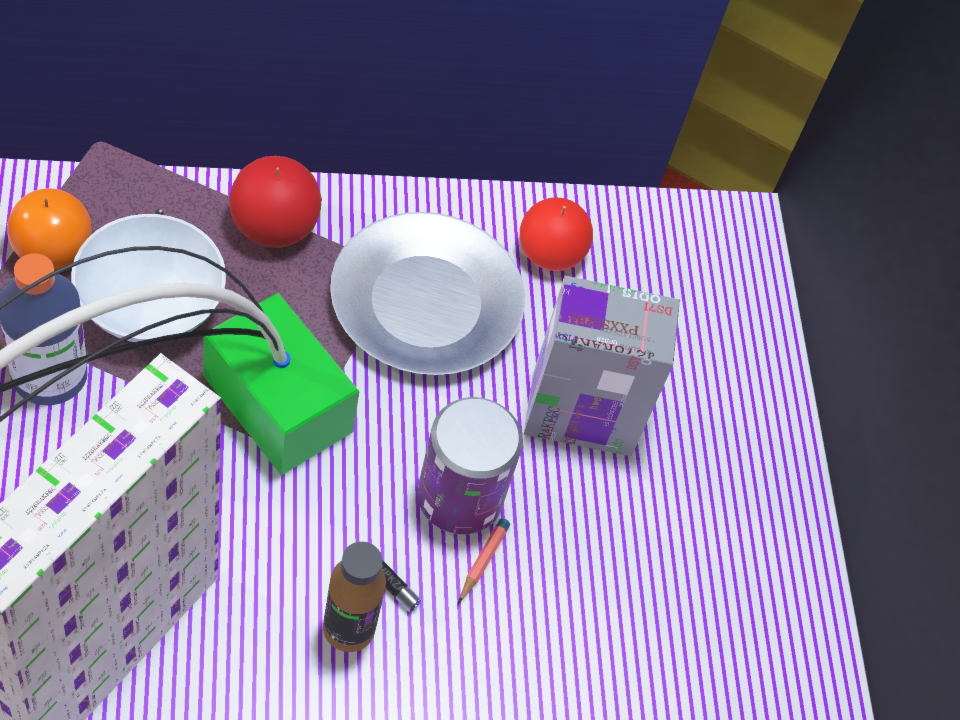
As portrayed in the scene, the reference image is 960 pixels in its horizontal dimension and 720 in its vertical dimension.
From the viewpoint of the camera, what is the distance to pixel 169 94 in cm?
194.7

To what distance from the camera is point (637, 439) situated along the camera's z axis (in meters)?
1.435

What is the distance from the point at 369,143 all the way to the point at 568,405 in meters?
0.738

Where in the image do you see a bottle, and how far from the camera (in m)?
[35,314], 1.307 m

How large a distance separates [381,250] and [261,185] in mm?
130

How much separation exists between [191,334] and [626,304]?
0.350 meters

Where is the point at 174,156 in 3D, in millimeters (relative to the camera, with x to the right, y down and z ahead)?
(-376, -250, 2045)

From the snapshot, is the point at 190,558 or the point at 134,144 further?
the point at 134,144

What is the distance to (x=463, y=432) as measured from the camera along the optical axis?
4.341ft

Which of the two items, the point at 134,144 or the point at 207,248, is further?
the point at 134,144

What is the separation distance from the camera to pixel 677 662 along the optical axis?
1.365 meters

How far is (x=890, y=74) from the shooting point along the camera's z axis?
4.492 feet

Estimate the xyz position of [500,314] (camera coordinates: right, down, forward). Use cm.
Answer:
(1.9, -4.1, 150.6)

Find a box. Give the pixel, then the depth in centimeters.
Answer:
(601, 365), 134.7 centimeters

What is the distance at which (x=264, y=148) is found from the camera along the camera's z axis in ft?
6.697

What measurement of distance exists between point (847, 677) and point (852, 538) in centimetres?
12.0

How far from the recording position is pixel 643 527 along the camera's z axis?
142.6cm

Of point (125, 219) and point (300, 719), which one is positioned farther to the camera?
point (125, 219)

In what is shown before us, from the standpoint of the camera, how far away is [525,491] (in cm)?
142.8
